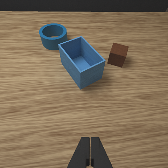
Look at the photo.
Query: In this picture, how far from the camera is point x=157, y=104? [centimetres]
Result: 36.8 cm
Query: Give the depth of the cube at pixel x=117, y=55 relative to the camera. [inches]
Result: 16.0 in
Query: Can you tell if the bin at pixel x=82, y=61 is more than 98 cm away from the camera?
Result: No
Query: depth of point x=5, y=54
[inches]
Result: 18.4 in
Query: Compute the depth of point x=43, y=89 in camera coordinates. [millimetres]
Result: 391 mm
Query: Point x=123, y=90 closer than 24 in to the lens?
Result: Yes
